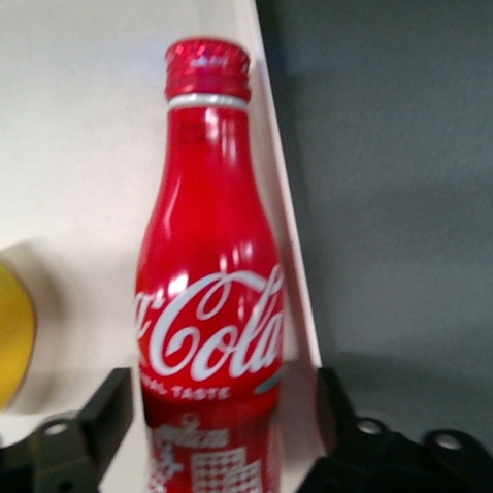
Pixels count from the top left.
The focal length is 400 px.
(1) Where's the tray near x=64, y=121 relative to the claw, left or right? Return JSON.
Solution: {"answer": "left"}
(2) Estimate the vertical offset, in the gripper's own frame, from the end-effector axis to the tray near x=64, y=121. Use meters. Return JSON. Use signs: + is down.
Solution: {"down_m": -0.105}
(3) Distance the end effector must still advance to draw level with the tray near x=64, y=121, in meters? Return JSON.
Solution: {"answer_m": 0.035}
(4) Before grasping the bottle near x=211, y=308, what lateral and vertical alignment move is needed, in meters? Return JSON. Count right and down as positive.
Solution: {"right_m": 0.000, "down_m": -0.037}
